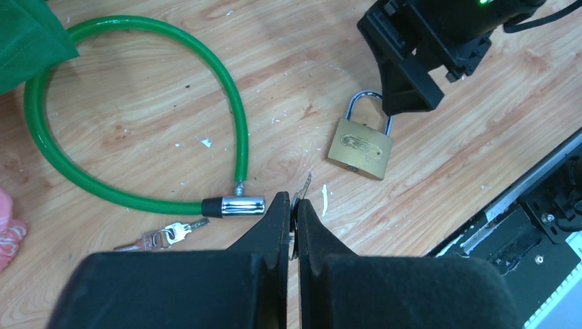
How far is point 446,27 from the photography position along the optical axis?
231 mm

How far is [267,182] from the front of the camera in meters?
0.307

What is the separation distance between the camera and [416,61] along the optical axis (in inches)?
9.78

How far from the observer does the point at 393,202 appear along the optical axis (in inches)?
12.98

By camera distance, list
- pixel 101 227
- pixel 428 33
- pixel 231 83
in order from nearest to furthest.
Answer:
1. pixel 428 33
2. pixel 101 227
3. pixel 231 83

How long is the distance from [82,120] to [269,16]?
0.231 metres

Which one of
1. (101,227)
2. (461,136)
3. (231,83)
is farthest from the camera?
(461,136)

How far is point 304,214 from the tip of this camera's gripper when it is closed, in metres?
0.036

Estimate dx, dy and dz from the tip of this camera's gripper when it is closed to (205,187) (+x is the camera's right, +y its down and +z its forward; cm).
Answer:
(-8.9, 0.1, 14.4)

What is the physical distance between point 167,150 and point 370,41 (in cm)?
21.6

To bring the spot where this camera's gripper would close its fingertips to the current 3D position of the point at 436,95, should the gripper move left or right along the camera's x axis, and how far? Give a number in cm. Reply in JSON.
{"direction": "right", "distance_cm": 12.3}

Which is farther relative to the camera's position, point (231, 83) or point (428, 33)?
point (231, 83)

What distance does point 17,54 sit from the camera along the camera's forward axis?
172 millimetres

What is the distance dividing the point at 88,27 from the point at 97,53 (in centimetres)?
2.5

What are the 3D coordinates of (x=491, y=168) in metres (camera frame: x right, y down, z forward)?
(0.243, 0.001, 0.366)

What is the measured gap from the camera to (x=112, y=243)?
266mm

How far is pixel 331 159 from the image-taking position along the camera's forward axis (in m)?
0.318

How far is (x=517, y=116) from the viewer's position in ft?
1.292

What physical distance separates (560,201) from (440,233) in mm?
169

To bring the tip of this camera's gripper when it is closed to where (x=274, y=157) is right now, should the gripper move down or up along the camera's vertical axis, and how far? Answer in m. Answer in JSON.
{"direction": "up", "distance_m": 0.029}

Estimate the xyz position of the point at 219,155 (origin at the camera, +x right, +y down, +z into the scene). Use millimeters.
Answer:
(-79, -12, 303)

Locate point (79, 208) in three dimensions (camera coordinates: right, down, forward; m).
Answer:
(-0.197, 0.037, 0.267)

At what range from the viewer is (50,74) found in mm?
287

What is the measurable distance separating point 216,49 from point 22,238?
0.834ft

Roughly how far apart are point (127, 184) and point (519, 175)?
45.4 centimetres

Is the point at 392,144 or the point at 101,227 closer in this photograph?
the point at 101,227

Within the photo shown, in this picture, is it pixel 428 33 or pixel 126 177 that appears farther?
pixel 126 177
